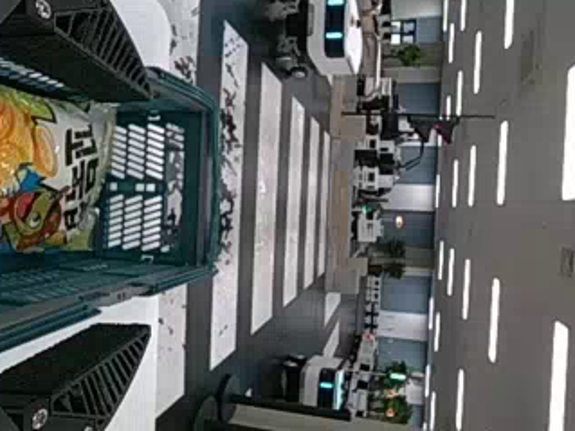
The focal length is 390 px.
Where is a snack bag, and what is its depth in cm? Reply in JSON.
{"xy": [40, 137], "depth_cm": 34.1}
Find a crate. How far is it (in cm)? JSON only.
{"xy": [9, 314], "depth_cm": 23.7}
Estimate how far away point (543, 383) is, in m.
3.96
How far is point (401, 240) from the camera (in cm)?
1326.5
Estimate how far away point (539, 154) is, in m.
4.41
